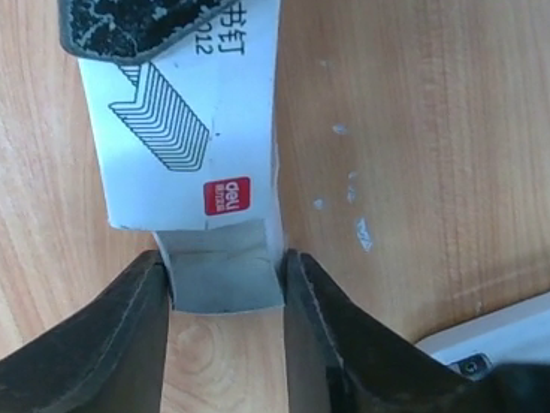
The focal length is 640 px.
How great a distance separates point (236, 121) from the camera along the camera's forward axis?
0.341ft

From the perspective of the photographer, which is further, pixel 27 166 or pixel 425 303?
pixel 425 303

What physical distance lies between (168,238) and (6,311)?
53mm

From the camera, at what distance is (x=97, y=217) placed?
0.14 metres

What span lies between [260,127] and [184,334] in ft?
0.24

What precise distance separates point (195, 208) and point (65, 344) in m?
0.04

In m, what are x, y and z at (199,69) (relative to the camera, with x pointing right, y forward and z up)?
(-0.012, 0.096, 0.021)

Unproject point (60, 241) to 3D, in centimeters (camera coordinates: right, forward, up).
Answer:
(-5.0, 14.5, -0.8)

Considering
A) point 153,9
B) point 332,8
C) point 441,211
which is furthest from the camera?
point 441,211

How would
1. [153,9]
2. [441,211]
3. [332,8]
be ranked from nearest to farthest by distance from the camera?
[153,9] → [332,8] → [441,211]

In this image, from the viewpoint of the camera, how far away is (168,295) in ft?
0.45

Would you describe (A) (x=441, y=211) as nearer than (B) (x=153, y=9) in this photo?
No

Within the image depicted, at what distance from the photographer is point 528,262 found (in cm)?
16.2

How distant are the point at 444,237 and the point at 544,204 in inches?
0.96

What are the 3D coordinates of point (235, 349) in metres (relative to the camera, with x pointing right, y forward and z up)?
(-0.010, 0.163, -0.036)

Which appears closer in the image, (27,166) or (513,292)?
(27,166)

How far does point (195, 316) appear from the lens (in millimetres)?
158

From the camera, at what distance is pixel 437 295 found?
16.3 centimetres

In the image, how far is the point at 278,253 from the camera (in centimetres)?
14.2

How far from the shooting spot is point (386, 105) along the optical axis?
0.14 meters

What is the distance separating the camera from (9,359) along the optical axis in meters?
0.08

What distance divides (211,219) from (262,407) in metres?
0.07

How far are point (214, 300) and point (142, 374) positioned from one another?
0.04 meters
